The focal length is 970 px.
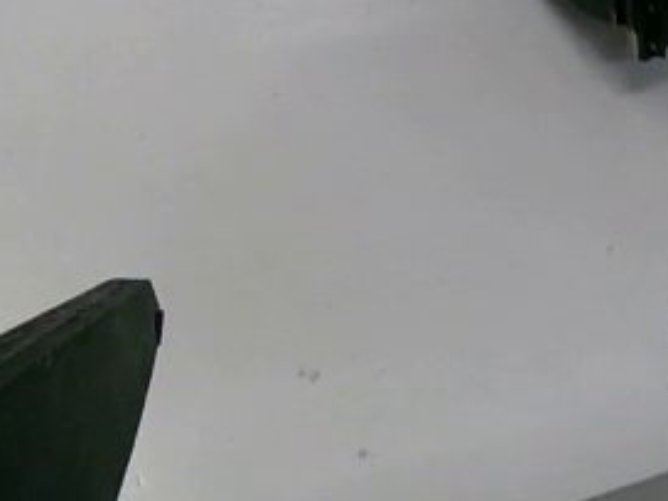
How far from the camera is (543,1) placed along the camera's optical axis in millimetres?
506

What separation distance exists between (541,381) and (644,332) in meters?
0.062

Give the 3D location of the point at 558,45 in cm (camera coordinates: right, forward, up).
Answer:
(11.9, 49.8, 10.9)

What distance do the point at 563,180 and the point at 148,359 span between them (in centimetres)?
35.1

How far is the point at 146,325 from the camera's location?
0.154 metres

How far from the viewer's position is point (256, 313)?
1.369 feet

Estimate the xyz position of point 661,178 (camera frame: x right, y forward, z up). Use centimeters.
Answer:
(17.1, 48.6, 3.8)

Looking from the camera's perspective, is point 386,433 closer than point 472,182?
Yes

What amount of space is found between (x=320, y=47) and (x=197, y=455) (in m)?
0.197

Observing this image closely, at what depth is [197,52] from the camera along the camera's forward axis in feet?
1.476

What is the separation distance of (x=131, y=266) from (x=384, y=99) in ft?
0.470

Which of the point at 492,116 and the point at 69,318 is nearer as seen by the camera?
the point at 69,318

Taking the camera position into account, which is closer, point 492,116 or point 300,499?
point 300,499

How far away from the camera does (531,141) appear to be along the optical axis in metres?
0.475

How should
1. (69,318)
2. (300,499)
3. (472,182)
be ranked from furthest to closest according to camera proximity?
1. (472,182)
2. (300,499)
3. (69,318)

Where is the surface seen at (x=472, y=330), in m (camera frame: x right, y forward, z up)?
(0.064, 0.436, -0.036)

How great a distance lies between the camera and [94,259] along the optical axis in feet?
1.343

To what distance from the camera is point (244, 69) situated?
0.452 meters

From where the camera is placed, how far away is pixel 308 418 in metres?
0.408

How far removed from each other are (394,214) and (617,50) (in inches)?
6.58

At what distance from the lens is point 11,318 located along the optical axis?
395 mm

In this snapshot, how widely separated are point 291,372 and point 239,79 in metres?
0.137

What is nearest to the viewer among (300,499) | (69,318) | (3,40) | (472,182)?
(69,318)
